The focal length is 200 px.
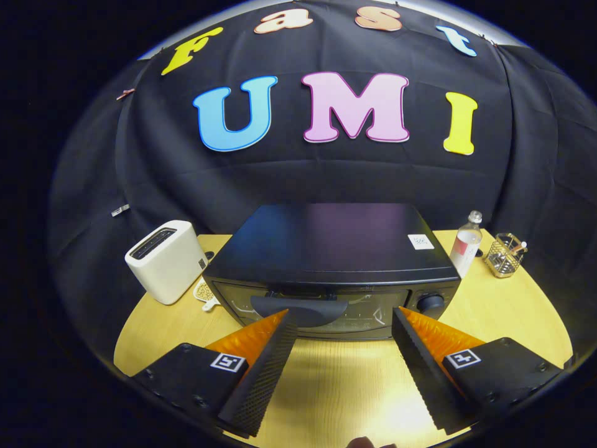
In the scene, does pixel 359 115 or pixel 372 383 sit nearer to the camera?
pixel 372 383

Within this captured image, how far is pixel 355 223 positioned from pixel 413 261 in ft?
0.409

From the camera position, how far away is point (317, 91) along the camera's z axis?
58.3 centimetres

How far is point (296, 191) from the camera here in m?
0.788

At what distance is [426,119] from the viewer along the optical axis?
1.836 ft

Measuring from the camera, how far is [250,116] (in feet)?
2.152

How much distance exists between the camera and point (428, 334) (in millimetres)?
84

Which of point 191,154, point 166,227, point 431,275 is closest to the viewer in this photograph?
point 431,275

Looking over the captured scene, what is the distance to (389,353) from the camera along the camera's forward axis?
0.798 feet

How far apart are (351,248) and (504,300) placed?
1.293 feet

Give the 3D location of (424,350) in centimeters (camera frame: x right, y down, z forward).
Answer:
(5.9, 7.5, 6.9)

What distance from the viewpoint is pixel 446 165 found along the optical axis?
630mm

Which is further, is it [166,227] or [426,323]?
[166,227]

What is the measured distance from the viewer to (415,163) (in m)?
0.656

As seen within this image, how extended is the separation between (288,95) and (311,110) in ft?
0.380

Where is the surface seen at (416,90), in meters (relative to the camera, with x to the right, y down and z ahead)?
(0.399, -0.595, 0.507)

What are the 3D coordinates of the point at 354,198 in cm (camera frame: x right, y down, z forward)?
(21.6, -11.5, 76.8)

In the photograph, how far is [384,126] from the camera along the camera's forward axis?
2.006 ft

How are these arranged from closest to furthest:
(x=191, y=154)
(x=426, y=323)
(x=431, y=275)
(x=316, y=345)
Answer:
(x=426, y=323)
(x=431, y=275)
(x=316, y=345)
(x=191, y=154)

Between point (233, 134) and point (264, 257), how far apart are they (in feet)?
2.194

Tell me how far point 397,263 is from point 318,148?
2.007 ft

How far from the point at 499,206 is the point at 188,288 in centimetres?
131.5
